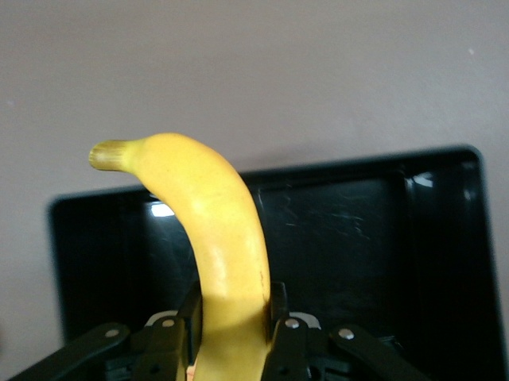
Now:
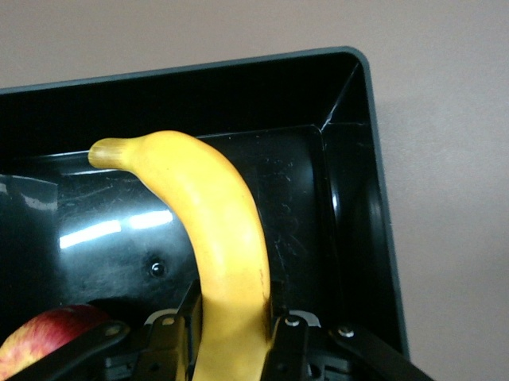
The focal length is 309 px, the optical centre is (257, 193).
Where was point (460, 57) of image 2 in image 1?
out of view
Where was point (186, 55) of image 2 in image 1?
[289, 109]
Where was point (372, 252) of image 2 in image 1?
[471, 290]
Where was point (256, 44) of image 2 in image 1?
[350, 99]
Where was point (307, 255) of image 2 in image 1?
[395, 277]
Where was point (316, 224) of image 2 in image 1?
[402, 252]
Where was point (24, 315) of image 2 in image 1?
hidden
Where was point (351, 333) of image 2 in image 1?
on the gripper
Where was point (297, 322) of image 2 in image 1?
on the gripper
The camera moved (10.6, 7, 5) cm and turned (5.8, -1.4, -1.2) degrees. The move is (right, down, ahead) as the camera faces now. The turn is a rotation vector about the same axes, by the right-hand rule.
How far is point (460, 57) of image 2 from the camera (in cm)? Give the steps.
In image 1: out of view, so can't triangulate
Depth ~ 26.3 cm
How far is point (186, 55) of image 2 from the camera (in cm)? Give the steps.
In image 1: (289, 109)
Lens distortion: small
With the camera's turn undone = (289, 109) rotated by (-5.8, 1.4, 1.2) degrees = (297, 142)
Parallax in x = 297 - 186 = 111 px
Pixels from centre = 297 - 257 = 40 px
Depth = (focal length * move right - pixels from centre * move ahead) / parallax = (309 * 10.6 - 40 * 5) / 111 = (3275.4 - 200) / 111 = 3075.4 / 111 = 27.7 cm
